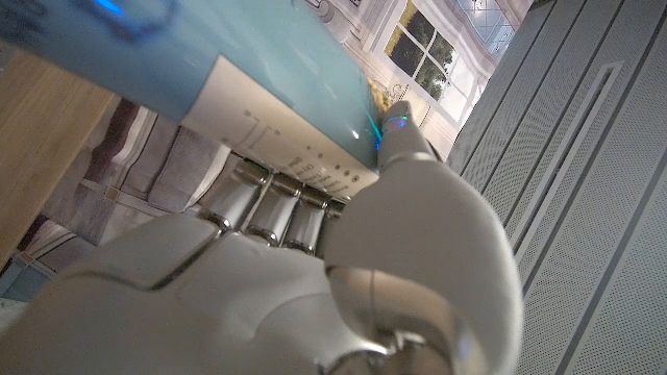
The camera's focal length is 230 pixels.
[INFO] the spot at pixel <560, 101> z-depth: 74 cm
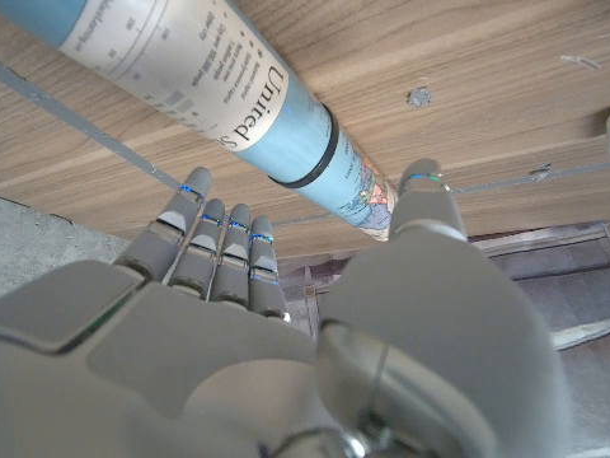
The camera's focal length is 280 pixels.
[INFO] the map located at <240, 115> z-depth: 15 cm
